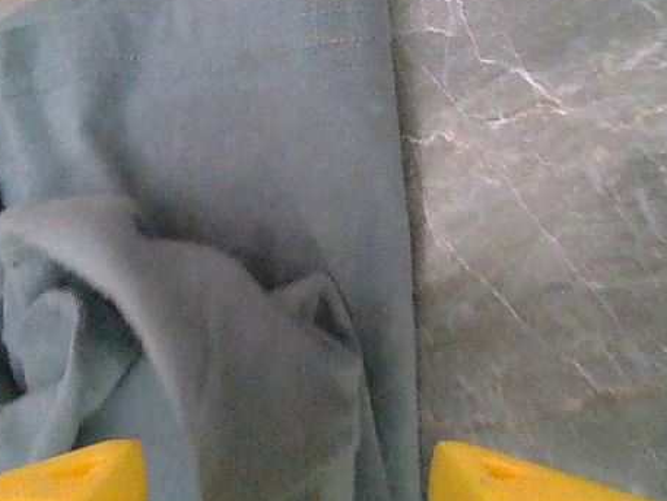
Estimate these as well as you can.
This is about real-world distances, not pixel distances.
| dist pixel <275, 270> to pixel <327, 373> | 50 millimetres |
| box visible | false |
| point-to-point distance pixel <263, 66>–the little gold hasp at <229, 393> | not visible |
